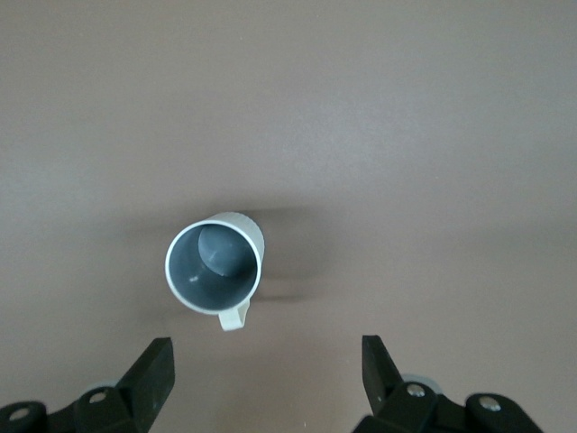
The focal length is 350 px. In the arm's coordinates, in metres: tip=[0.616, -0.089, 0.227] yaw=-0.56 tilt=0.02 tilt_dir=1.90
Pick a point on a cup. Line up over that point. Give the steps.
Cup: pixel (213, 265)
Where the gripper would land: (282, 250)
Error right in the image ≈ -0.080 m
Error up in the image ≈ -0.018 m
Image right, in the arm's axes = (cos(yaw), sin(yaw)) = (cos(-0.56), sin(-0.56)) = (0.847, -0.531)
Image up, in the arm's axes = (-sin(yaw), cos(yaw)) = (0.531, 0.847)
Move = error right · image right + error up · image up = -0.080 · (0.847, -0.531) + (-0.018) · (0.531, 0.847) = (-0.077, 0.027) m
Goal = tip + move = (0.616, -0.089) + (-0.077, 0.027) = (0.539, -0.062) m
Distance to move = √((-0.077)² + 0.027²) = 0.082 m
Lined up before the move (within 0.02 m)? 0.082 ≥ 0.02, so no
